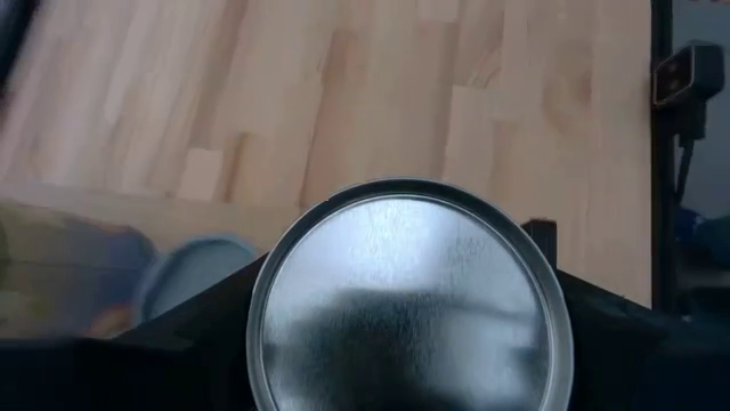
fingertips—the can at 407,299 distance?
approx 29 millimeters
